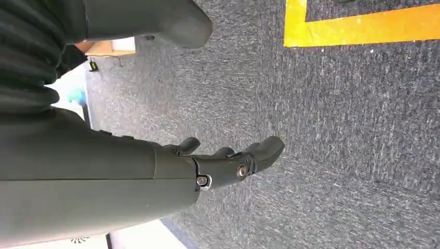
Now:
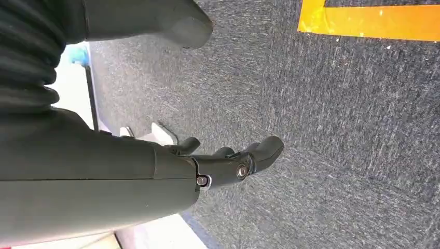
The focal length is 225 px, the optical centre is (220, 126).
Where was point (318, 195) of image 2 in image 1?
[326, 207]
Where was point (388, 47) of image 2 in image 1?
[371, 51]
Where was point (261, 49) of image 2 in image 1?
[251, 67]
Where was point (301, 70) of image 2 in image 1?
[292, 82]
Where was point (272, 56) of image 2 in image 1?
[263, 72]
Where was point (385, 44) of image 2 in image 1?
[368, 49]
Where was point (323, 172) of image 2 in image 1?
[328, 181]
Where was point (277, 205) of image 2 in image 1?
[285, 222]
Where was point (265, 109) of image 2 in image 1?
[262, 125]
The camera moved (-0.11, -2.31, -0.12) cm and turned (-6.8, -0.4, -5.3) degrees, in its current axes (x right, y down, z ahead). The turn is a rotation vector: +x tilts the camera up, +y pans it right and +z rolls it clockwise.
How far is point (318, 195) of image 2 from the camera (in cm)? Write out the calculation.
In image 1: (326, 207)
Lens distortion: small
With the camera's turn undone = (326, 207) rotated by (6.8, 0.4, 5.3) degrees = (318, 187)
Disparity in y = 187 - 195 = -8 px, too small to triangulate
Depth by eye ≈ 62.3 cm
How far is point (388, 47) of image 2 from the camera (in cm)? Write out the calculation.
In image 1: (371, 51)
Lens distortion: small
With the camera's turn undone = (371, 51) rotated by (6.8, 0.4, 5.3) degrees = (388, 35)
Disparity in y = 35 - 47 = -12 px
Pixels from centre = 35 - 126 = -91 px
Depth = (focal length × move down - pixels from centre × move ahead) / disparity = (225 × (-2.31) - (-91) × (-0.12)) / (-12) = (-519.75 - 10.92) / (-12) = -530.67 / (-12) = 44.2 cm
